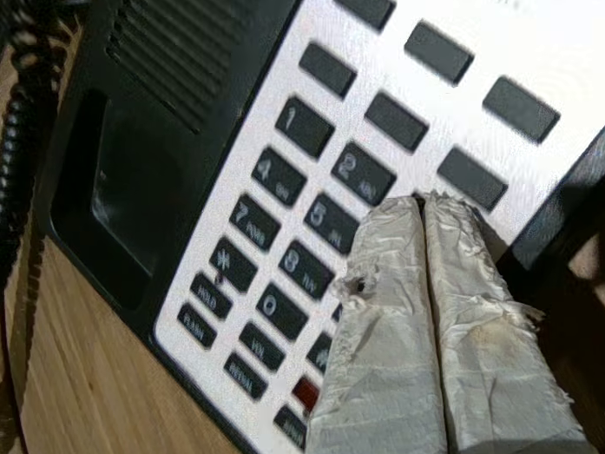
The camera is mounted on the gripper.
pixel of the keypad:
301,221
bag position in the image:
no bag visible
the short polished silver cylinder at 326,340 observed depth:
not found
